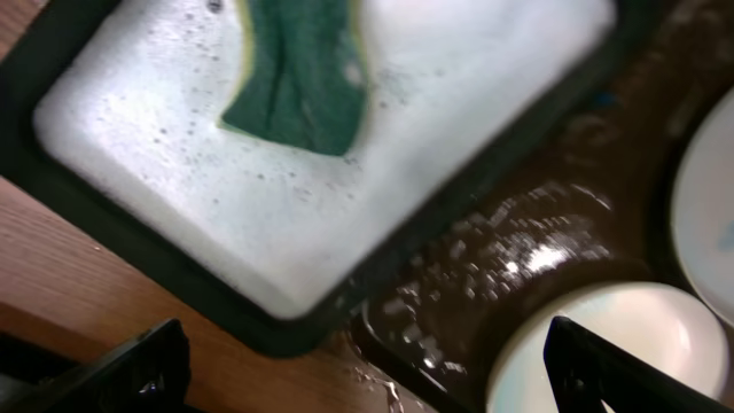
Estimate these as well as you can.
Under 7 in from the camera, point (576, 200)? no
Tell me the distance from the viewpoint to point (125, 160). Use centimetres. around 18.7 cm
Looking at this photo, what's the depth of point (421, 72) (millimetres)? around 195 mm
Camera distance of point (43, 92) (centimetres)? around 17.0 cm
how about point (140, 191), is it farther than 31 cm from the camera no
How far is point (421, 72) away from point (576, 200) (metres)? around 0.133 m
